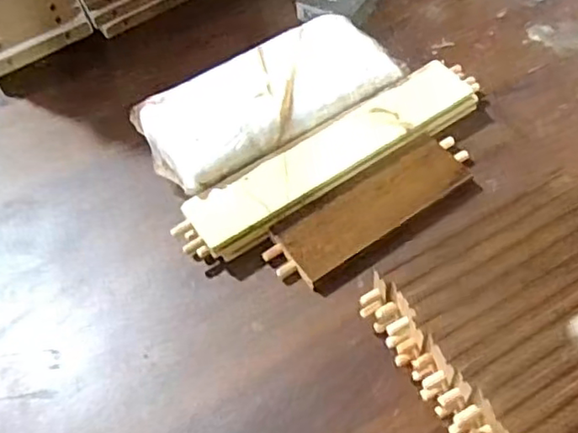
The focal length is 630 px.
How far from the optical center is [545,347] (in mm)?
405

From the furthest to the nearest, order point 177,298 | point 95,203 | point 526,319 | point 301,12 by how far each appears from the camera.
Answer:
point 301,12 → point 95,203 → point 177,298 → point 526,319

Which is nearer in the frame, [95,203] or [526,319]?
[526,319]

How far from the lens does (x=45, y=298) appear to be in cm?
53.2

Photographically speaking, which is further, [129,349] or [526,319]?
[129,349]

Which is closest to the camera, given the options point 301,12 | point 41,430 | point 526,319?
point 526,319

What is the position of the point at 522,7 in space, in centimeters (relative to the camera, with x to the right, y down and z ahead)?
(25.8, -23.1, 67.8)

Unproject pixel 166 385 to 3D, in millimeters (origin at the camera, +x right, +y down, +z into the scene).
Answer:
(-91, 126, 477)

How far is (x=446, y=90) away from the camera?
22.75 inches

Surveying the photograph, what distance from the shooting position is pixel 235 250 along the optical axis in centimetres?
52.9

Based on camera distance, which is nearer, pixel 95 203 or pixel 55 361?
pixel 55 361

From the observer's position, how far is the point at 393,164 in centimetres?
55.4

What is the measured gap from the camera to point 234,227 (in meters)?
0.516

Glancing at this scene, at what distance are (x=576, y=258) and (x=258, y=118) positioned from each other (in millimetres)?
279

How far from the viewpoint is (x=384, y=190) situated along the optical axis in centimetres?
54.1

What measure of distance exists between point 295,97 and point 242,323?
0.200 metres

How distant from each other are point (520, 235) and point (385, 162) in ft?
0.486

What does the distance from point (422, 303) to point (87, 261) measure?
0.947 ft

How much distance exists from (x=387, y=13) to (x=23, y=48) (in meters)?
0.382

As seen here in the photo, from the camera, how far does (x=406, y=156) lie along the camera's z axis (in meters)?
0.557

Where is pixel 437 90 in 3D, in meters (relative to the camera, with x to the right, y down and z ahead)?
(0.138, -0.118, 0.577)

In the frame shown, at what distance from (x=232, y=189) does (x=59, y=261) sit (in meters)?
0.160

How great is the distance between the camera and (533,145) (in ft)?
1.873
